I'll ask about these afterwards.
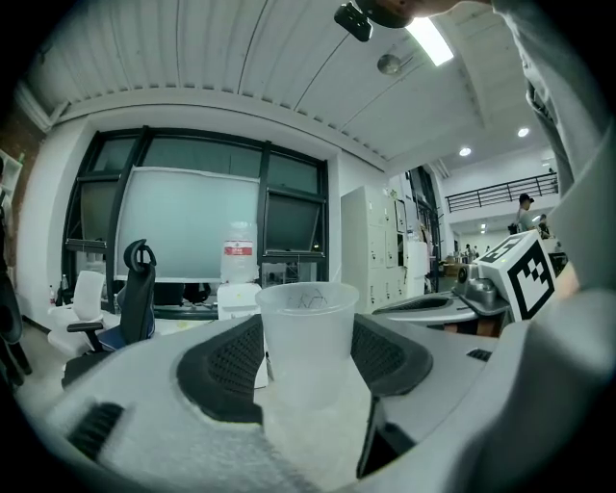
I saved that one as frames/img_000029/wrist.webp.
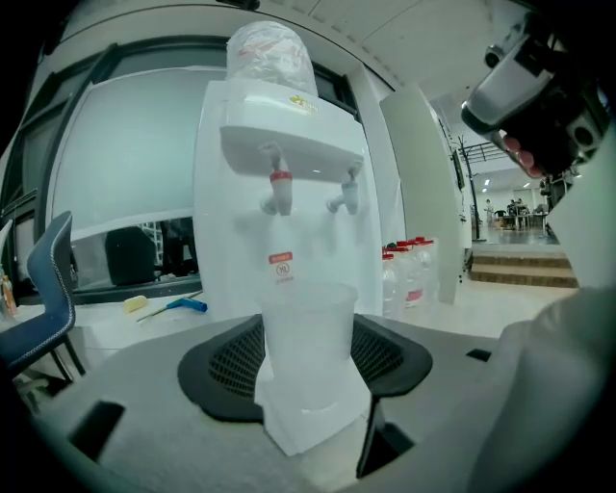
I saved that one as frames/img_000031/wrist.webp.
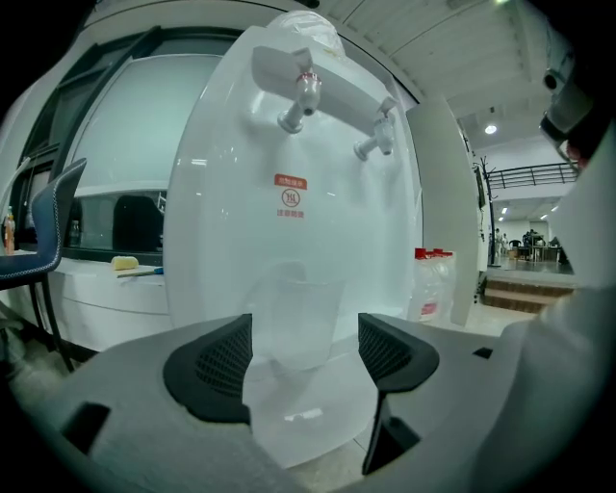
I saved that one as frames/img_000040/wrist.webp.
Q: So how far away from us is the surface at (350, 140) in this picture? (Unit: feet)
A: Roughly 0.5 ft.
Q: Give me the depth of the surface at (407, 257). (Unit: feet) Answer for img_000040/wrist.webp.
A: Roughly 0.6 ft.
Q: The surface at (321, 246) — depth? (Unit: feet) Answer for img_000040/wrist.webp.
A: Roughly 0.4 ft.
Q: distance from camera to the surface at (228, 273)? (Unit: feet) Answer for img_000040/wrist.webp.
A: Roughly 0.3 ft.
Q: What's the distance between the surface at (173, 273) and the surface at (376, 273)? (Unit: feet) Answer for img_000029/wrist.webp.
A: Roughly 7.0 ft.
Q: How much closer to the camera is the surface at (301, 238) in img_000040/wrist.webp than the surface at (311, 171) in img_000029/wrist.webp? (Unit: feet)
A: 6.8 ft.
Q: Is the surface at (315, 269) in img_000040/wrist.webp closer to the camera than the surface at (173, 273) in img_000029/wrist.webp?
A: Yes.
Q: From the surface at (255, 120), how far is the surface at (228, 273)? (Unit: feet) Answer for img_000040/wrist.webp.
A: Roughly 0.4 ft.
